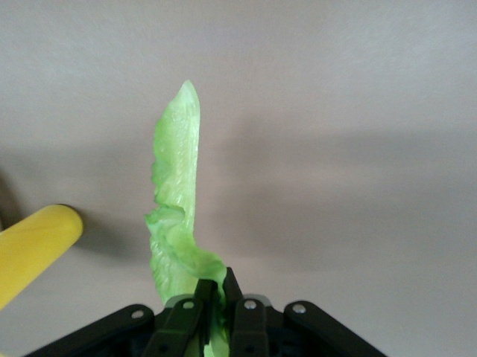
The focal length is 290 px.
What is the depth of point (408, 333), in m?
0.349
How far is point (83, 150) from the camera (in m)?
0.275
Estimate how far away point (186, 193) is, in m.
0.164
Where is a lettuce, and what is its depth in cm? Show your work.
Location: (179, 263)
Endpoints: (163, 113), (192, 293)
Size in pixels = sqrt((192 - 163)^2 + (293 - 113)^2) = 182 px
Real size: about 9.7 cm
Distance from the camera = focal length * real size / size in pixels = 290 * 9.7 / 182 = 15.5 cm
